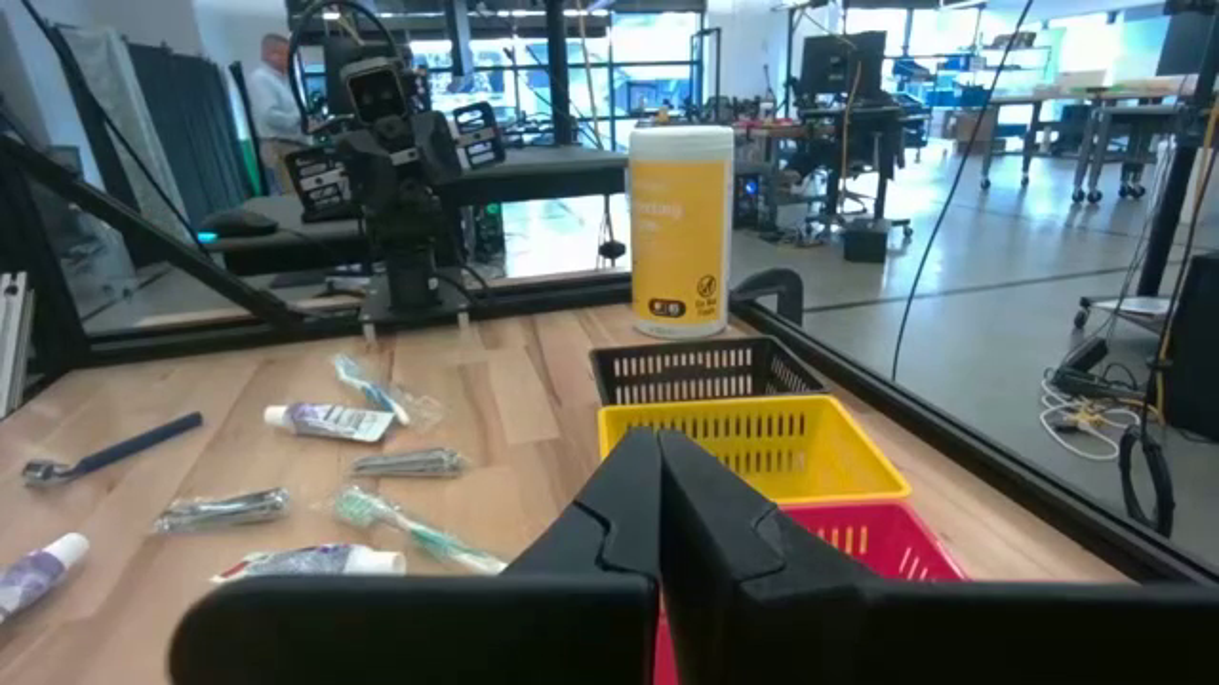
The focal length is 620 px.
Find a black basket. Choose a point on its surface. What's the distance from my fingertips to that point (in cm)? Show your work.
Where the fingertips would meet: pixel (666, 451), depth ≈ 10.9 cm
Black basket: pixel (743, 368), depth ≈ 51.9 cm
Ahead = object depth - fingertip depth = 51.9 - 10.9 = 41.0 cm
Right of the fingertips ≈ 10.5 cm
Down from the fingertips ≈ 0.0 cm
Total distance = √(ahead² + right² + down²) = √(41.0² + 10.5² + 0.0²) = 42.3 cm
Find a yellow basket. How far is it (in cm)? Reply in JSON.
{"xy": [789, 440], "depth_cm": 40.5}
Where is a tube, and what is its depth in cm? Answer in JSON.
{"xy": [311, 419], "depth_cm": 48.6}
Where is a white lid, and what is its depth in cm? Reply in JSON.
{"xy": [69, 548], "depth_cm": 34.5}
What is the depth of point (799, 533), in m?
0.068
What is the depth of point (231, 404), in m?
0.550
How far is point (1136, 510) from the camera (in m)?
1.604
